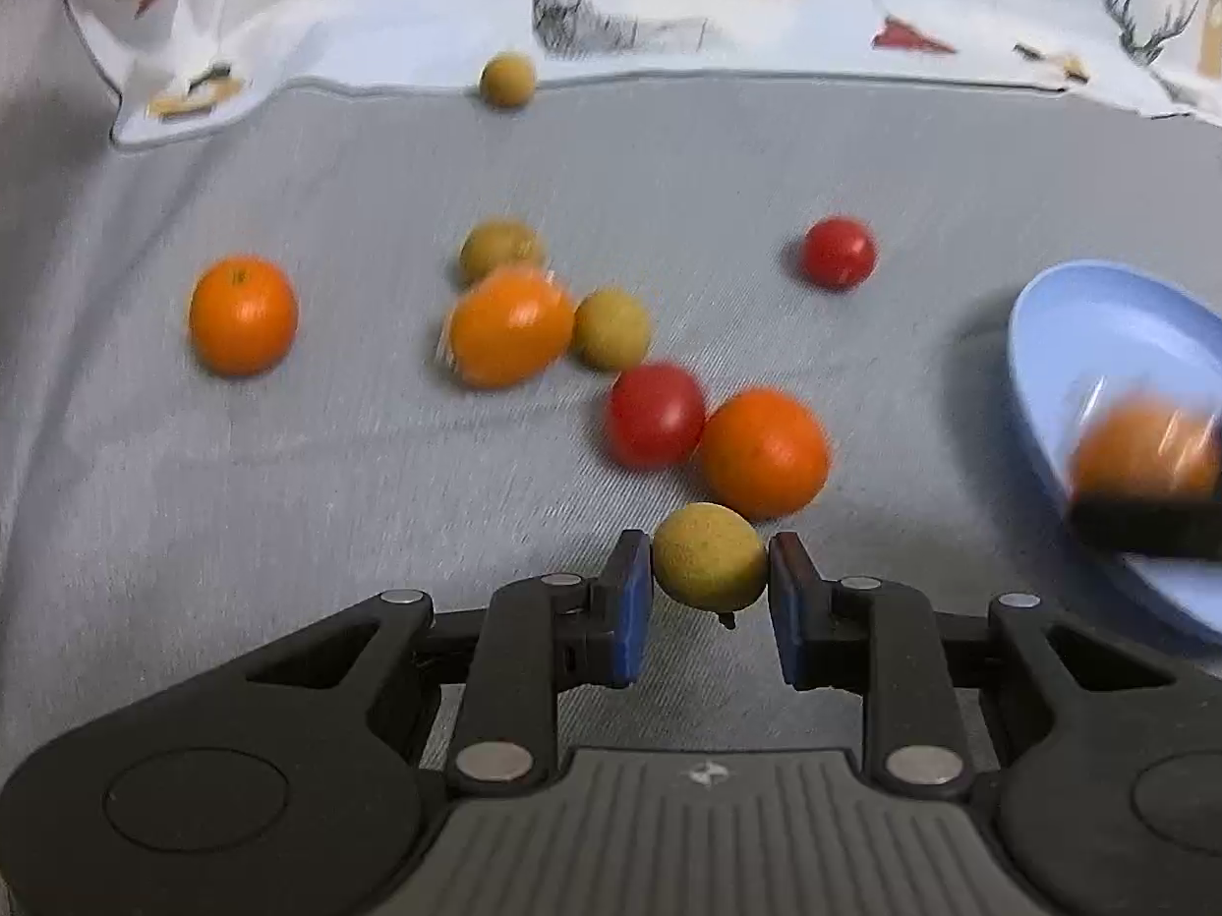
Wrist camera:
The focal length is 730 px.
Input: is the orange at (763,444) thinner than 4.9cm across
Write 1 for yes and 0 for no.
Output: 1
Input: I want to know how far the yellow-green fruit at (709,555) is from the camera. Use centimeters.
Output: 14.0
Input: Between the small yellow fruit at (506,76) and the orange at (763,444), which is further from where the shot was taken?
Output: small yellow fruit
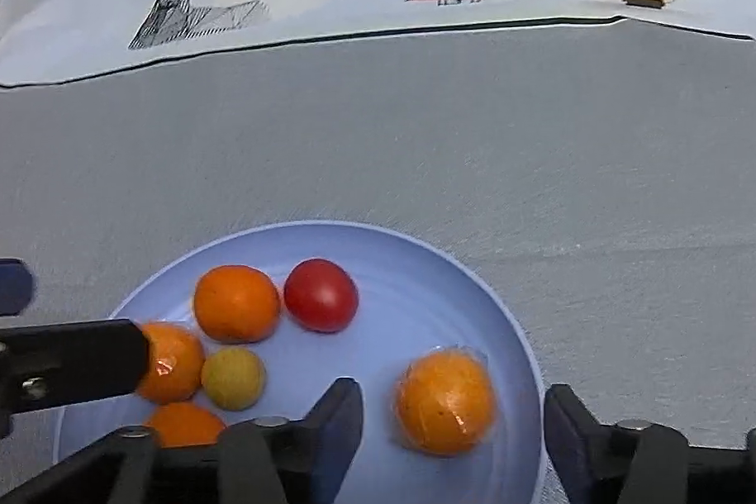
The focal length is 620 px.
Input: I want to know how far the red fruit at (319,291) is from the camera. Use centimeters.
Output: 25.5
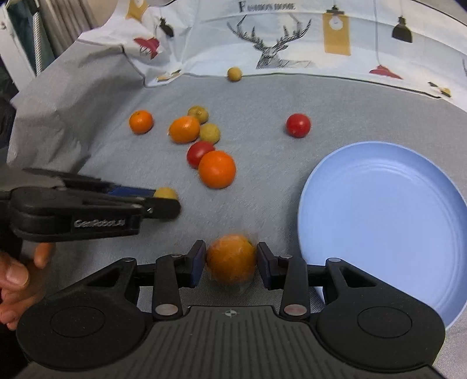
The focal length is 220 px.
Input: I want to know how far the blue plate is from the camera. Use centimeters.
Output: 18.5
